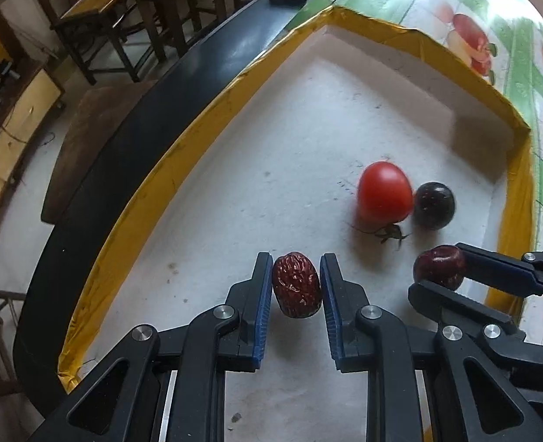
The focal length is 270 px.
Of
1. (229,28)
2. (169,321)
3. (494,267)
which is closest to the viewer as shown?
(494,267)

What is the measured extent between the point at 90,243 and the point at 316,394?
0.162m

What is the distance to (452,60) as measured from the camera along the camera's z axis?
0.431ft

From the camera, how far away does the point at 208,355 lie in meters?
0.065

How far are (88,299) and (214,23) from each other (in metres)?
1.445

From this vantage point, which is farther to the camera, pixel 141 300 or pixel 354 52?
pixel 354 52

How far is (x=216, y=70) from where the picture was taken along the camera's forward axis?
180 millimetres

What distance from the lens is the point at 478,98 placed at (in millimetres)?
141

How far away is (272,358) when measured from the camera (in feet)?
0.429

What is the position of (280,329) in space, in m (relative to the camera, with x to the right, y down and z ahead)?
(0.004, 0.057, 0.134)

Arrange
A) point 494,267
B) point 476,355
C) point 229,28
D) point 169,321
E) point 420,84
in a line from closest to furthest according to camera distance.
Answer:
1. point 476,355
2. point 494,267
3. point 169,321
4. point 420,84
5. point 229,28

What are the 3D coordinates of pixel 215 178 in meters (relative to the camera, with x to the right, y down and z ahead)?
(-0.032, -0.024, 0.149)

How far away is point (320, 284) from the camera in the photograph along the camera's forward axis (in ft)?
0.375

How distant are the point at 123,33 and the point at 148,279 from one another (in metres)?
1.847

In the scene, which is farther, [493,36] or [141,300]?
[493,36]

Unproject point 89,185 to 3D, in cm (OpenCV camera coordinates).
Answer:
(-12.9, -2.2, 15.7)

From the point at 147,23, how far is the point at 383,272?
4.525 ft

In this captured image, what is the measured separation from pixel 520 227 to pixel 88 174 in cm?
29.3

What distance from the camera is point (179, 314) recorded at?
13.4 cm

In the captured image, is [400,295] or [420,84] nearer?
[400,295]

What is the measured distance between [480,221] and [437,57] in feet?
0.404

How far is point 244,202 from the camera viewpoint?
0.483 ft

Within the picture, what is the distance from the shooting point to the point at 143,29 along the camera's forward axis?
1257 millimetres
